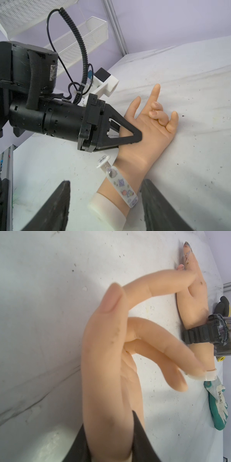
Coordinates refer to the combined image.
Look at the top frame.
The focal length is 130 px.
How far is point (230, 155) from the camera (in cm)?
17.6
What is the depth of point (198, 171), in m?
0.179
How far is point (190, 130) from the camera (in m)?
0.228
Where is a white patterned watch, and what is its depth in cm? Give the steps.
Position in the image: (121, 189)
Opposite edges: (100, 159), (136, 202)
Apparent size = √((136 - 100)² + (202 - 159)²) = 56 px
Real size ≈ 7.0 cm
Distance from the camera = focal length × real size / apparent size = 130 × 7.0 / 56 = 16.2 cm
